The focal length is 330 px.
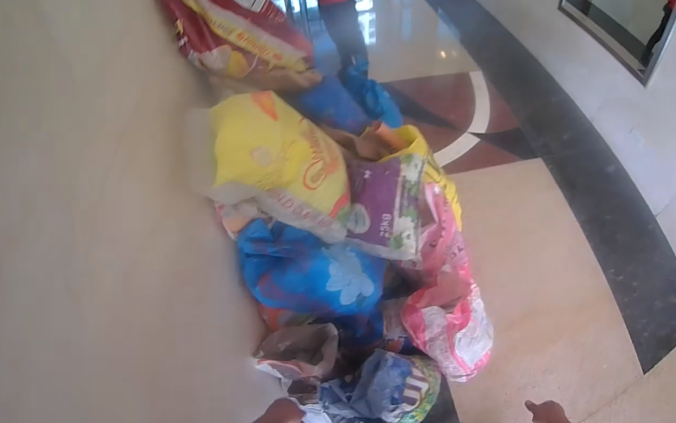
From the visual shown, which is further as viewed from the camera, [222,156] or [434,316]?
[434,316]

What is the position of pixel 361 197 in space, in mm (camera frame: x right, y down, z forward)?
(73, -44, 1036)

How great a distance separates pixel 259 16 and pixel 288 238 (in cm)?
63.9

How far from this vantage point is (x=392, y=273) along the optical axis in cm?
131.3

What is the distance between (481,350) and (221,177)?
40.98 inches

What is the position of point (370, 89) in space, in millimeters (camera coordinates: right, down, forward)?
(148, -607, 1576)

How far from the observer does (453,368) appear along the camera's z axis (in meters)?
1.092

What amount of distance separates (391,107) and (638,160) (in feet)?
4.996

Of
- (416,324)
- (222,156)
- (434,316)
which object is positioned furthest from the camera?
(416,324)

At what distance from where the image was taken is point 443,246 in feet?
3.654

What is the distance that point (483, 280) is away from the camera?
1.391 m

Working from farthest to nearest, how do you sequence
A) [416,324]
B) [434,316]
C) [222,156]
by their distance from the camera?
[416,324], [434,316], [222,156]

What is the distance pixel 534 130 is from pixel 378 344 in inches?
62.96

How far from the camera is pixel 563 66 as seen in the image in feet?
5.837

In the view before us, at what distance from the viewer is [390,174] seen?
39.95 inches

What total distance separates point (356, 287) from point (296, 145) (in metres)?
0.498

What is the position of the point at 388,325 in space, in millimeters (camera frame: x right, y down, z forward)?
(167, 405, 1118)

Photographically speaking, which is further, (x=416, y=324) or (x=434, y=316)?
(x=416, y=324)

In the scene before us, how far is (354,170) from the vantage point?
1080 millimetres

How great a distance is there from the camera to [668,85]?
1009 mm

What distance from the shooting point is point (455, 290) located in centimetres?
102.7

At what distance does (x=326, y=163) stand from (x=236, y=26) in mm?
446
